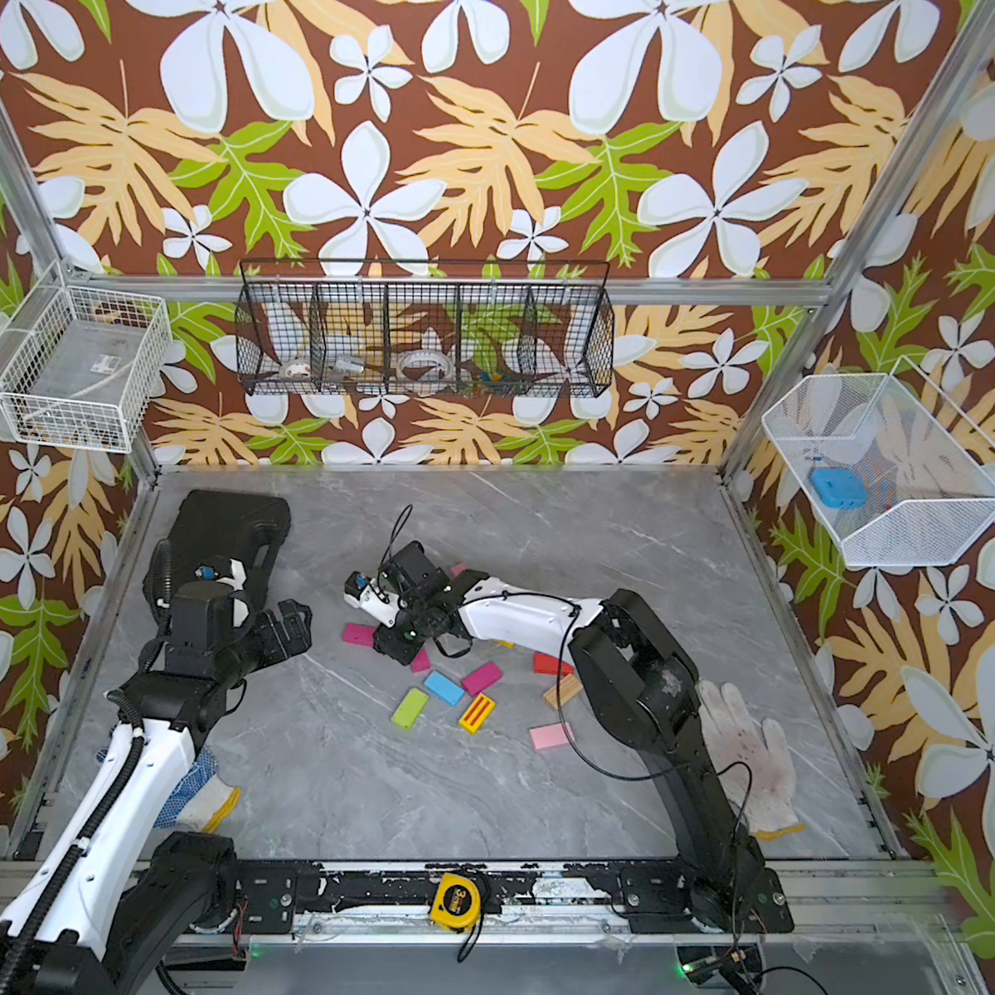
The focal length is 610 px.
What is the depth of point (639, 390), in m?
1.12
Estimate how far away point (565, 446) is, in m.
1.23
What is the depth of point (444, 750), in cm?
88.1
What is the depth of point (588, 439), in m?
1.21
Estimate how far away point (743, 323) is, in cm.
101.5
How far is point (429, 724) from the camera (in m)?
0.90
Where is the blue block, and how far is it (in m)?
(448, 691), 0.922 m
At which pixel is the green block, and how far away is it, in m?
(405, 715), 0.902 m
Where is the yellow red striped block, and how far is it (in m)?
(478, 712), 0.900 m
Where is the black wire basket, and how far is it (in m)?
(347, 328), 1.016 m
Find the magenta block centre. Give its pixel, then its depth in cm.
(483, 677), 94.9 cm
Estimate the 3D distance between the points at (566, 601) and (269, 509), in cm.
63.8
